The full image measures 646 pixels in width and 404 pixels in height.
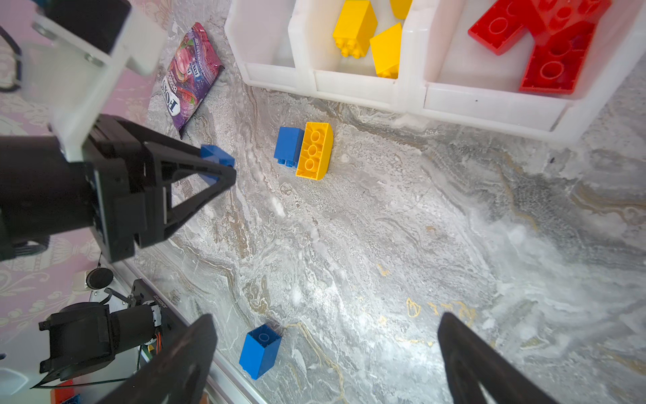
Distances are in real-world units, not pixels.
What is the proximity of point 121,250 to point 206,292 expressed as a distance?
26.4 cm

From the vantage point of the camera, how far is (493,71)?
20.8cm

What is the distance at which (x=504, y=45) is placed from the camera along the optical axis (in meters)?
0.187

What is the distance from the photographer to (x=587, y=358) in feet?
0.544

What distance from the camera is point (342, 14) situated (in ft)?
0.836

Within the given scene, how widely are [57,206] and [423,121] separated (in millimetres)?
290

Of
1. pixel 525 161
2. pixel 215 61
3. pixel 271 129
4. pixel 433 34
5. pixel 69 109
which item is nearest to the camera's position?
pixel 69 109

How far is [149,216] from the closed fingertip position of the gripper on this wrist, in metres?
0.135

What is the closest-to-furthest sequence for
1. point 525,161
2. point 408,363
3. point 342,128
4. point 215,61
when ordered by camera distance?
point 525,161 < point 408,363 < point 342,128 < point 215,61

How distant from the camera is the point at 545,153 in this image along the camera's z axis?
0.188 metres

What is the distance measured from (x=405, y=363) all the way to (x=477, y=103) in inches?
9.03

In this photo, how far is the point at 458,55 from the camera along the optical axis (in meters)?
0.223

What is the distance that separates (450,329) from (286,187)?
0.257 m

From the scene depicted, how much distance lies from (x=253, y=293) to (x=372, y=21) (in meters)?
0.358

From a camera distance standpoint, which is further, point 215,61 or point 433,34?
point 215,61

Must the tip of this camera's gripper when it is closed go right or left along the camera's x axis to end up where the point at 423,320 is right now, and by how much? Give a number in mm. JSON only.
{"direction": "right", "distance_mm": 96}

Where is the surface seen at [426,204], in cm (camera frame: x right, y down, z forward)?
(10.4, 0.6, 22.8)

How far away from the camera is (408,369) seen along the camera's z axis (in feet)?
0.727

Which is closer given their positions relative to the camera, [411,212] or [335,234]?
[411,212]

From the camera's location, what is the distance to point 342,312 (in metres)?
0.260

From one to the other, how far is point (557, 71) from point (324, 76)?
19.6 centimetres

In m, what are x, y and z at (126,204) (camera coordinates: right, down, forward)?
(-0.119, 0.003, 0.136)

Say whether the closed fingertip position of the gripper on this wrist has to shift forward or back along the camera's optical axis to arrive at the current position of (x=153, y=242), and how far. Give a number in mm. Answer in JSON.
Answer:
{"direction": "forward", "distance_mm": 65}

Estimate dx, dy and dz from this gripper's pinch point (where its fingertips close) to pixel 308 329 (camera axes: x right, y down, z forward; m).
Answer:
(-0.019, 0.100, 0.183)

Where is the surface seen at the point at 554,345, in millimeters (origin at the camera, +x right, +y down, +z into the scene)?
(179, 106, 175)

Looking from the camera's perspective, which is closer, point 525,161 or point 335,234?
point 525,161

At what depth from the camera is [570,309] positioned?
0.173 metres
